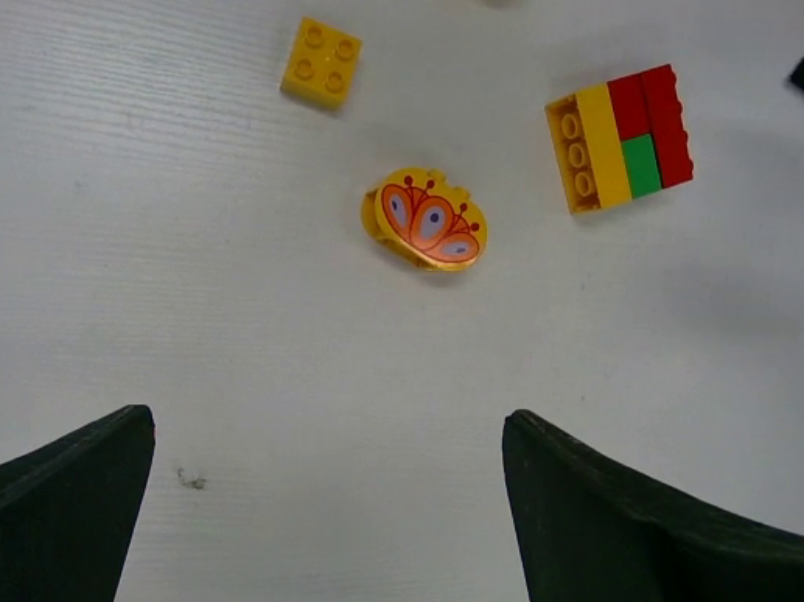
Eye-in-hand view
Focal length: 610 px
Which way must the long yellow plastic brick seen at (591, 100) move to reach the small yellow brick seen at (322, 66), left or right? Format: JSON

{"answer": "left"}

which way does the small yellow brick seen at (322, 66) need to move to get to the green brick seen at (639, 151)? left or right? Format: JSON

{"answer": "right"}

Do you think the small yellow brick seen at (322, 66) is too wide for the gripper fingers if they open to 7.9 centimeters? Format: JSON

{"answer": false}

